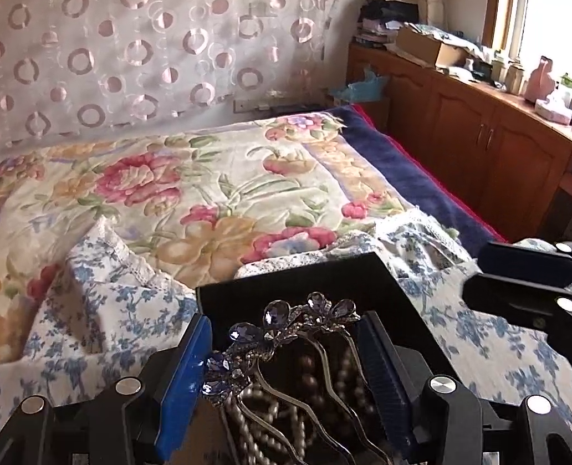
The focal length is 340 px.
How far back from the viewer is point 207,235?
749 mm

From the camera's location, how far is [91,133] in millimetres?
1665

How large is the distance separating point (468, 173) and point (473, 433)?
159.8cm

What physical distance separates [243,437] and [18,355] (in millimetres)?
539

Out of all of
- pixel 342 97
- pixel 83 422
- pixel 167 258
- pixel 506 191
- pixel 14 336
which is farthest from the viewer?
pixel 342 97

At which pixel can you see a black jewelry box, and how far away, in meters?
[320, 284], 0.232 meters

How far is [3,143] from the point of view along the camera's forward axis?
1420 mm

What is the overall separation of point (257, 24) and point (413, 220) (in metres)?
1.50

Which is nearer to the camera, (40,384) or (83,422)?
(83,422)

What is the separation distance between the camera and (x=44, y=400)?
6.3 centimetres

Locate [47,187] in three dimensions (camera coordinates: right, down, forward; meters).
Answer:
(-0.751, -0.143, 0.881)

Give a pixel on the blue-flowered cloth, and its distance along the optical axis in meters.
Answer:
[481, 345], 0.240 meters

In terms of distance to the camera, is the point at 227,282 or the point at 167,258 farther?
the point at 167,258

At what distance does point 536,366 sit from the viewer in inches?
8.59

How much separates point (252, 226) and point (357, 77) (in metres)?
1.62

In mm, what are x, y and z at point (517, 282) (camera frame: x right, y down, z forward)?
(98, 21, 119)

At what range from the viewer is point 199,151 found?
1091 millimetres

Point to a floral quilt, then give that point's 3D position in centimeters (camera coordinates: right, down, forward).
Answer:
[187,201], at (-25.8, -8.1, 86.8)

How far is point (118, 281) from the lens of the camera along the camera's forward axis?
0.58m

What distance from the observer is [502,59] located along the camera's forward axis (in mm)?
1314
